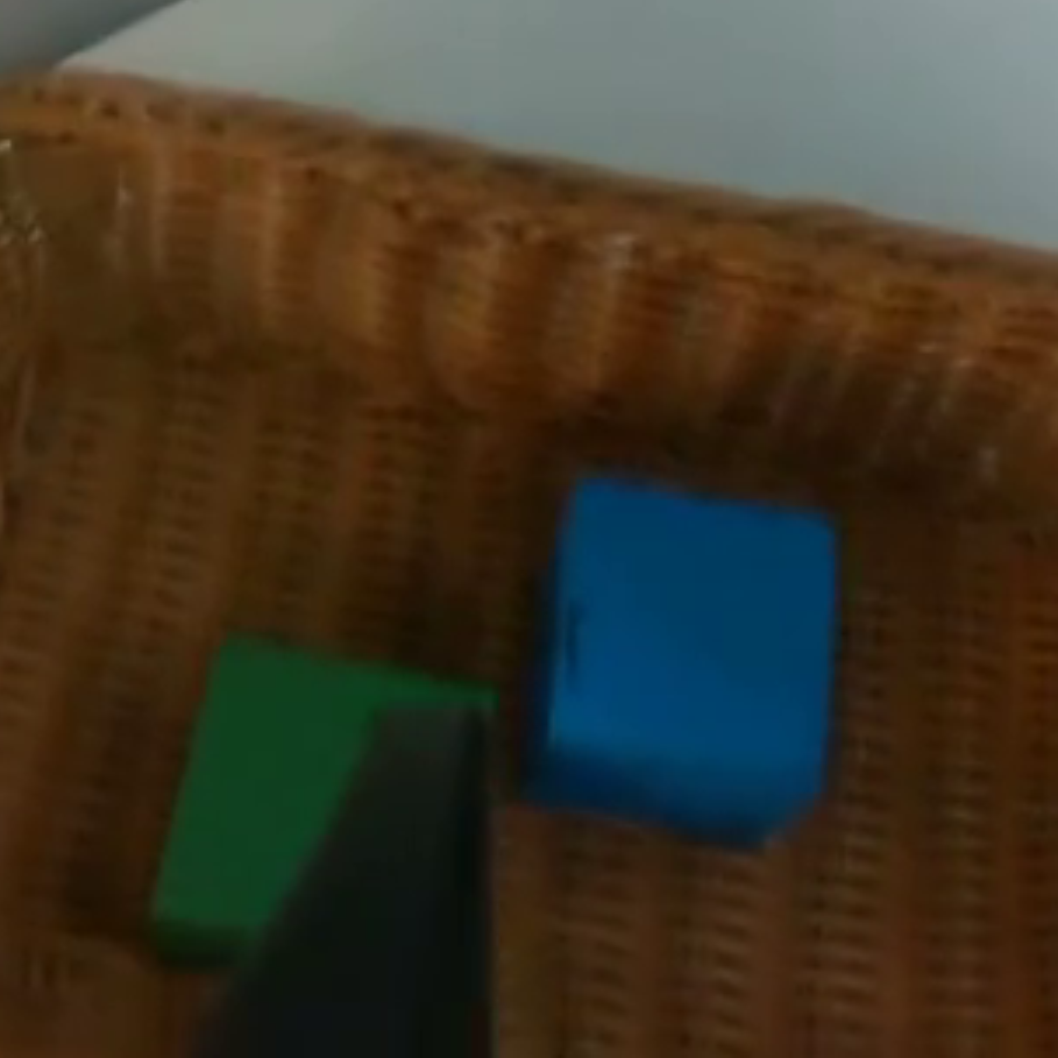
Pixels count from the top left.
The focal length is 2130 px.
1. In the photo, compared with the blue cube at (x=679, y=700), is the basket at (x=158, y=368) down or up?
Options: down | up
up
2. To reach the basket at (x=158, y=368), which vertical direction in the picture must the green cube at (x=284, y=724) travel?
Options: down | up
up
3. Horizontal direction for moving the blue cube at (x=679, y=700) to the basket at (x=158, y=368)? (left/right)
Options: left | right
left
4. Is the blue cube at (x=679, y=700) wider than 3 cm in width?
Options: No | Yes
Yes
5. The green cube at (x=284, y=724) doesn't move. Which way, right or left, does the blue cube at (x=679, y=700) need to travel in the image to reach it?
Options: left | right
left
